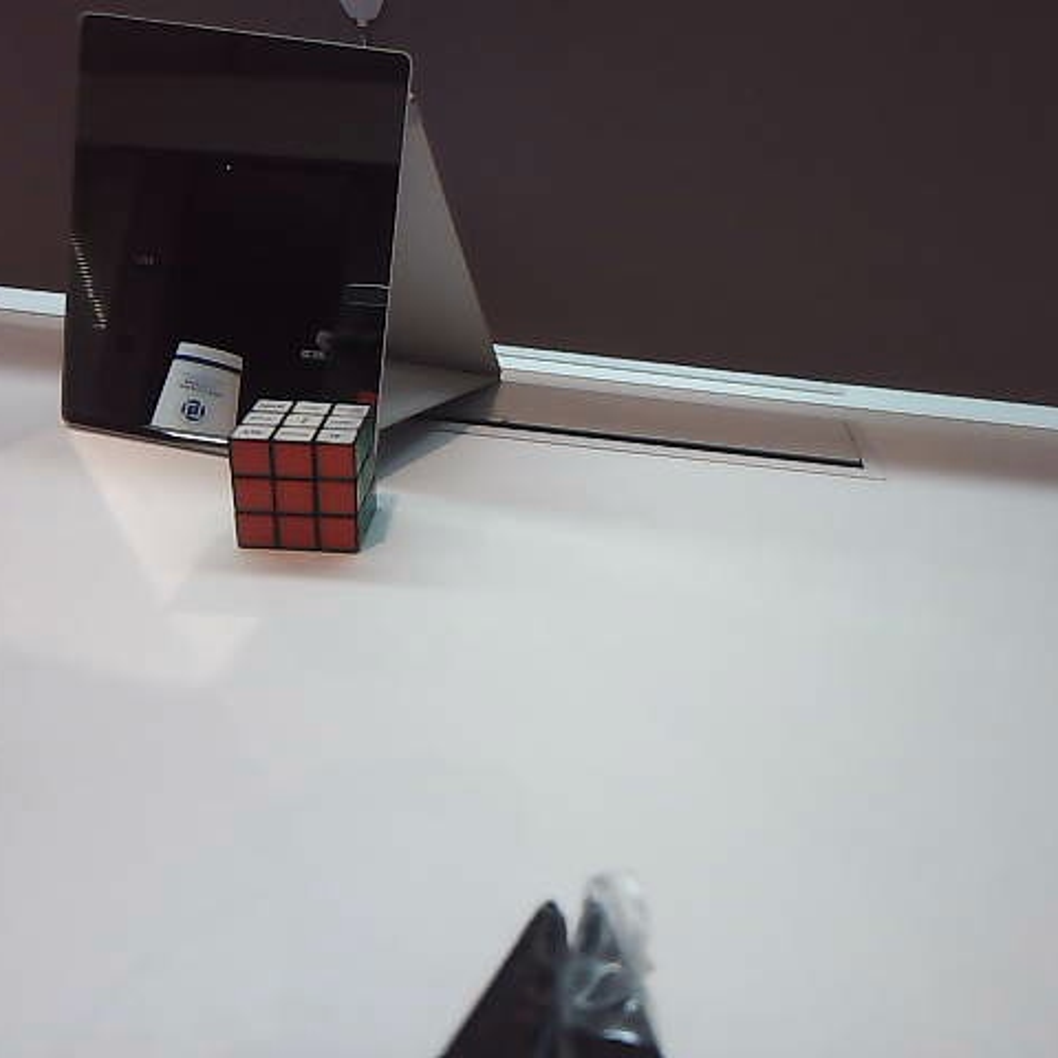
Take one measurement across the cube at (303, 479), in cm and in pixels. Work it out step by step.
Physical size ≈ 7.6 cm
Opposite edges: (303, 402), (303, 549)
Size in pixels = 549 - 402 = 147 px
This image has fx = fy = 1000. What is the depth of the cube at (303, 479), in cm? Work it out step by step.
Distance = focal length · physical size / size in pixels = 1000 · 7.6 / 147 = 51.7 cm
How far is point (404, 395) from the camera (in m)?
0.625
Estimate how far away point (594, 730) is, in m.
0.395
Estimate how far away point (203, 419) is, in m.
0.596
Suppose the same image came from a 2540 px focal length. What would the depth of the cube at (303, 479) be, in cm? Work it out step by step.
Distance = focal length · physical size / size in pixels = 2540 · 7.6 / 147 = 131.3 cm
